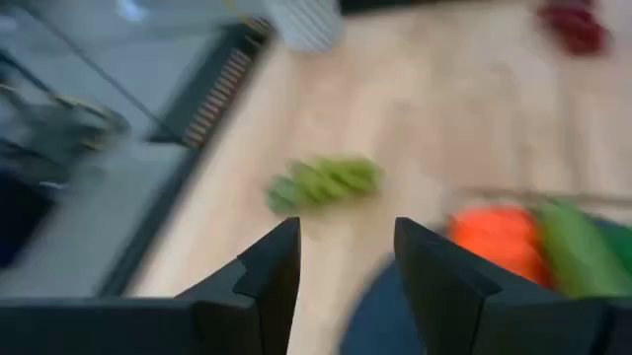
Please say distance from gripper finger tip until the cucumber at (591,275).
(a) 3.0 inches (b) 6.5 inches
b
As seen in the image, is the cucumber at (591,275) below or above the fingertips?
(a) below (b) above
a
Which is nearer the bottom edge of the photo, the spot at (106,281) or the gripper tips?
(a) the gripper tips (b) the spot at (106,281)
b
